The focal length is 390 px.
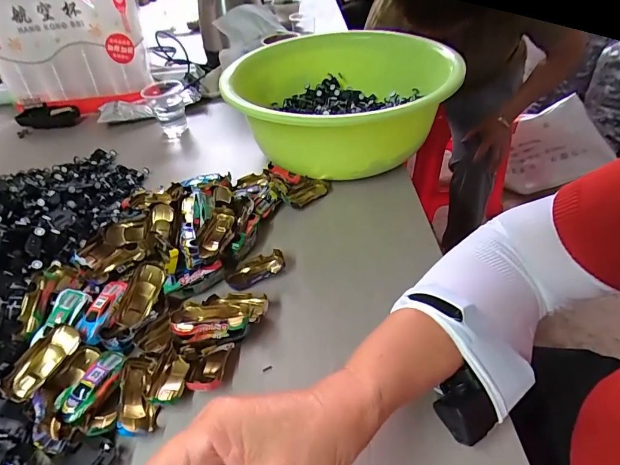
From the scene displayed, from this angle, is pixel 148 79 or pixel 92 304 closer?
pixel 92 304

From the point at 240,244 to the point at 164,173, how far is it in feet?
0.911

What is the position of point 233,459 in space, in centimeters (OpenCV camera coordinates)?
(-3.8, 11.3, 19.3)

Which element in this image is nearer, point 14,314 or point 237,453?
point 237,453

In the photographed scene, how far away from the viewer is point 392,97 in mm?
570

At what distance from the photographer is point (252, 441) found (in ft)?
0.638

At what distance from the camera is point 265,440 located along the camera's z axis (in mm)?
194

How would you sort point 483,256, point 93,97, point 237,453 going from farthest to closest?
1. point 93,97
2. point 483,256
3. point 237,453

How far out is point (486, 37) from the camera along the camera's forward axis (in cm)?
90.7

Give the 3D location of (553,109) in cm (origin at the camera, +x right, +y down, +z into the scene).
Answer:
(88.3, -44.6, 140.4)

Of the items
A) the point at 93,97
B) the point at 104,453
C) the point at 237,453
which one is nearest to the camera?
the point at 237,453

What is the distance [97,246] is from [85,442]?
0.207m

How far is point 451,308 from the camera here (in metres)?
0.272

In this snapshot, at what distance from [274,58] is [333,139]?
9.70 inches

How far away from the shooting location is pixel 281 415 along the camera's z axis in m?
0.202

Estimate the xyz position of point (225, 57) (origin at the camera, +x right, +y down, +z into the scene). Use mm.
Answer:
(-165, -343, 756)

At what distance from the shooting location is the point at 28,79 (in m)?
0.748

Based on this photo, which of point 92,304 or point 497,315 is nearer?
point 497,315

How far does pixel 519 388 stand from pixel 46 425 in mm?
355

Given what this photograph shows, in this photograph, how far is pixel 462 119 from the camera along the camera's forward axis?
3.620ft

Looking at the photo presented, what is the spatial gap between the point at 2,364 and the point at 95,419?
0.118 metres

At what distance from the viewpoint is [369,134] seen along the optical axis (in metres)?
0.424

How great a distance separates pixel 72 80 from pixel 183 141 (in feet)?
0.980
